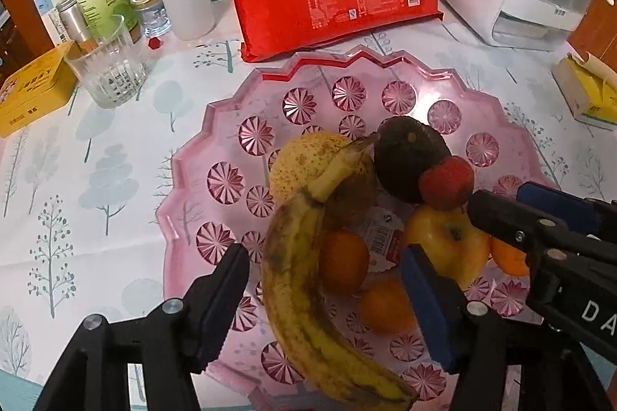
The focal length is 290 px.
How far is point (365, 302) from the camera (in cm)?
16.9
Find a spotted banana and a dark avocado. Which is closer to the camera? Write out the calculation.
Spotted banana: pixel (303, 304), depth ≈ 13.9 cm
Dark avocado: pixel (406, 157), depth ≈ 17.1 cm
Compare the depths: 13.9 < 17.1
Answer: spotted banana
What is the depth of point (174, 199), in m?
0.159
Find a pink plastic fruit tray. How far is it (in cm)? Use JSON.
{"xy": [227, 118], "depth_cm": 19.5}
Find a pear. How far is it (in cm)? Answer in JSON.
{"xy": [303, 157], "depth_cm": 17.3}
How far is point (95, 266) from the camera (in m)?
0.193
